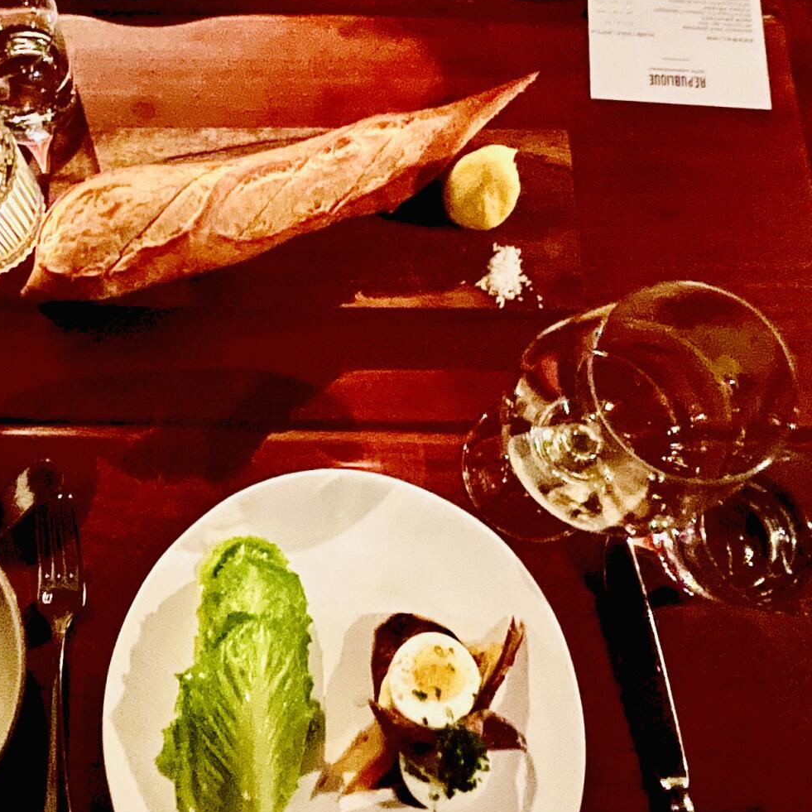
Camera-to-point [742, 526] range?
61.9 cm
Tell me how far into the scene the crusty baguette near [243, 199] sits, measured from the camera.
62.9 cm
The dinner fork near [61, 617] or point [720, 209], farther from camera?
point [720, 209]
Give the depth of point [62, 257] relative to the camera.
61.1 cm
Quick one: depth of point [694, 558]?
60.3 cm
